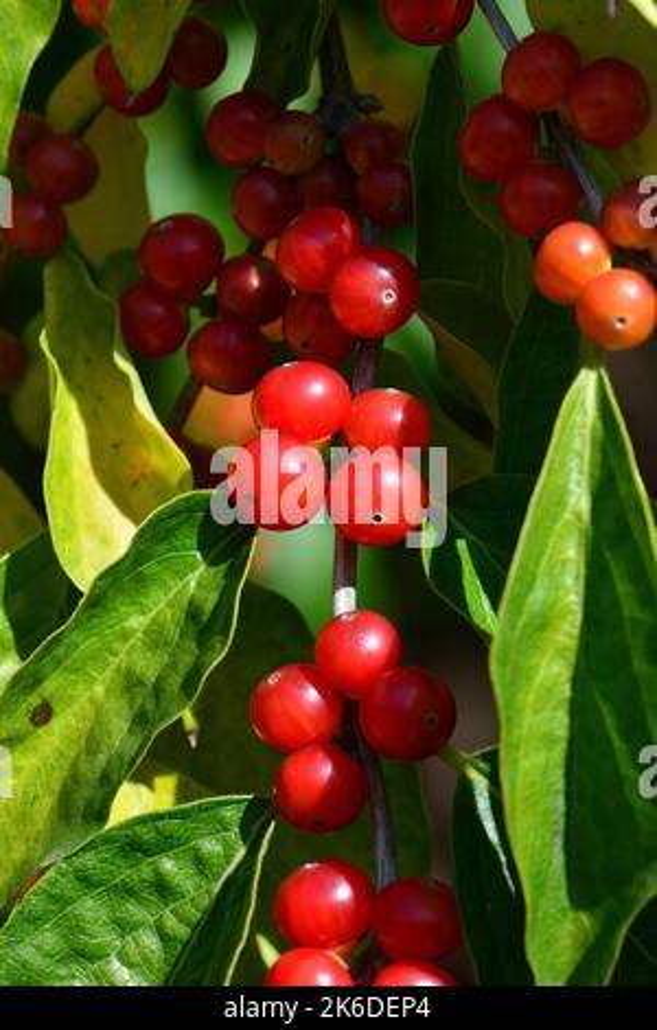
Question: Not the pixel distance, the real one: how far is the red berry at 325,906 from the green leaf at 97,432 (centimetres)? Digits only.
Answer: 5

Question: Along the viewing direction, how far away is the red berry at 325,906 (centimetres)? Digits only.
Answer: 22

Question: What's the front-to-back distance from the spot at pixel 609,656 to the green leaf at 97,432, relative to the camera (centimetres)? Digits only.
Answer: 4

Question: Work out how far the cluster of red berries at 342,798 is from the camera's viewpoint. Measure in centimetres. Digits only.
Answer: 22

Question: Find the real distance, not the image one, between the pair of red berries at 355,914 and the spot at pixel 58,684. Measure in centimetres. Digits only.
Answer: 3

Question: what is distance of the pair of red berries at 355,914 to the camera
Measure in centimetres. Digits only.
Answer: 22

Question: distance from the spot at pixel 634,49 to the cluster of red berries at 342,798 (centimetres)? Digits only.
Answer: 6

